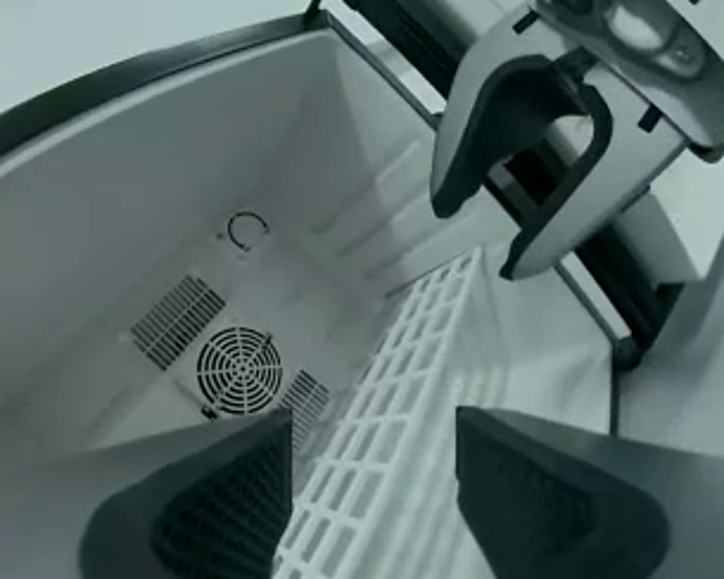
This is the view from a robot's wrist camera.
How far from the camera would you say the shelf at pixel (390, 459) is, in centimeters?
21.6 cm

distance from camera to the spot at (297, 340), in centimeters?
37.2 cm

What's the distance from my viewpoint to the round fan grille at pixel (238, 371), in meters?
0.327 m

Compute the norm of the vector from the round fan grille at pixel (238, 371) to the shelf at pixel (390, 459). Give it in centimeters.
17.4 cm

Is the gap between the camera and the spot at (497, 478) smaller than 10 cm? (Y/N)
Y

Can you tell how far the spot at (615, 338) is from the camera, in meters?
0.336 m

